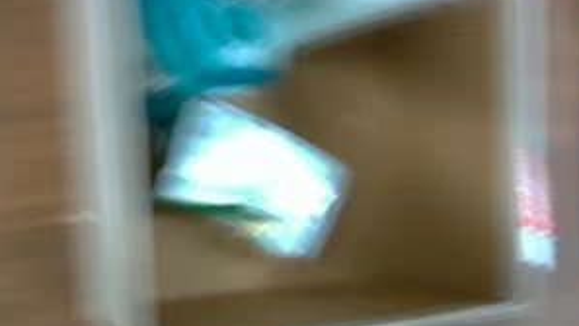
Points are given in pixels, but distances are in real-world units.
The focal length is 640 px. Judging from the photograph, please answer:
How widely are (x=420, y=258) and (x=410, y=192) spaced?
0.126 ft

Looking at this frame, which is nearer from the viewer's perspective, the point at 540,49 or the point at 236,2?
the point at 236,2

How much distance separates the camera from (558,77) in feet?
1.464

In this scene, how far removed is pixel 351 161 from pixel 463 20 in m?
0.094

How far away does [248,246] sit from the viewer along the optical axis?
34.5 cm

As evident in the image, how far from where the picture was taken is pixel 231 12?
0.201 meters

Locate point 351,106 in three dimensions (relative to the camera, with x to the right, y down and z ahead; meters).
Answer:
(0.034, -0.031, 0.375)

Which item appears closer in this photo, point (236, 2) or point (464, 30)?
point (236, 2)

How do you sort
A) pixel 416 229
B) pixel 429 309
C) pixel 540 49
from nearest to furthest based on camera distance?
pixel 429 309 < pixel 416 229 < pixel 540 49

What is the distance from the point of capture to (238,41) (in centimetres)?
20.2

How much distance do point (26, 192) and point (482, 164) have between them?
223mm

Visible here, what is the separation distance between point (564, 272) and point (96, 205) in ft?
1.044

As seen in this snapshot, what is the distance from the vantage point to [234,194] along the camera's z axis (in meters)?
0.310

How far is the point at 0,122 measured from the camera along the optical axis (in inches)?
11.45

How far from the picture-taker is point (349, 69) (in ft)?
1.230

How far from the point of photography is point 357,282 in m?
0.372

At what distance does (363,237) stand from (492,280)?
0.082 m

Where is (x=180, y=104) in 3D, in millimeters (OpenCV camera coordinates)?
(-52, -27, 297)

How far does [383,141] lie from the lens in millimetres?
384

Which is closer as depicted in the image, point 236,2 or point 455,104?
point 236,2

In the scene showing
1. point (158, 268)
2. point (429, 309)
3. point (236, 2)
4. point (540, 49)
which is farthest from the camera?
point (540, 49)

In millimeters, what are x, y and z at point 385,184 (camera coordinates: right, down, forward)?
(55, 14, 385)

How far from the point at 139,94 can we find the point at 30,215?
111 mm
